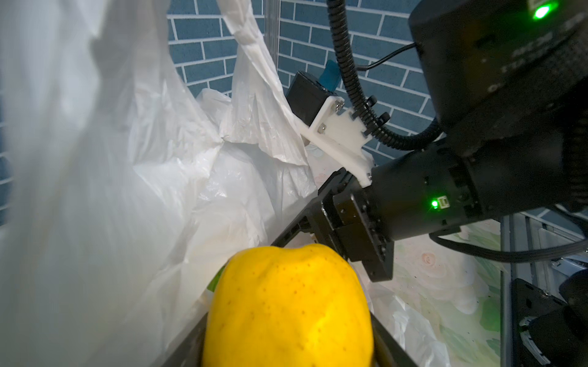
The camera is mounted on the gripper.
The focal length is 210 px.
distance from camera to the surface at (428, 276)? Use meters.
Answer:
0.352
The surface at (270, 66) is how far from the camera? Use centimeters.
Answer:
15.7
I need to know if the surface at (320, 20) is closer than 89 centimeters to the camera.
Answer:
yes
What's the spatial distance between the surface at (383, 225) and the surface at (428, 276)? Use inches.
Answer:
11.4
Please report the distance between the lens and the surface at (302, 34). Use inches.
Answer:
23.4
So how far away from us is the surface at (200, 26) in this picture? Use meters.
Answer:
0.486
